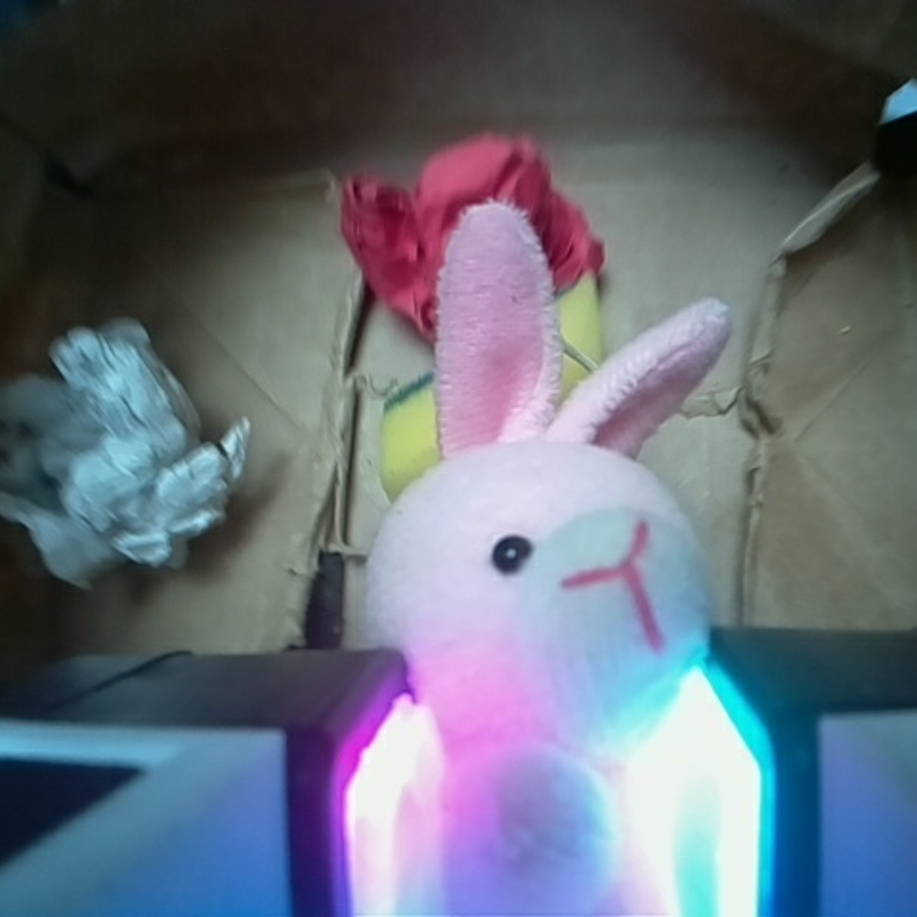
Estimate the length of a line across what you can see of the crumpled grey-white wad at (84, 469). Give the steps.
Physical size ≈ 4.6 cm
Edge pixels: (23, 526), (180, 383)
Size in the image = √((180 − 23)² + (526 − 383)²) = 212 px
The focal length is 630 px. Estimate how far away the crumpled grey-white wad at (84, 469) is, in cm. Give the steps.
Distance from the camera = focal length × physical size ÷ size in the image = 630 × 4.6 ÷ 212 = 13.7 cm
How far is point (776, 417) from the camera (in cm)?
16.4
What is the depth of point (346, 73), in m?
0.168
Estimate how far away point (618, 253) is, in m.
0.175
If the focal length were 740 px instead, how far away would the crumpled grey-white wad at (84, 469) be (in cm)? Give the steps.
Distance from the camera = focal length × physical size ÷ size in the image = 740 × 4.6 ÷ 212 = 16.1 cm
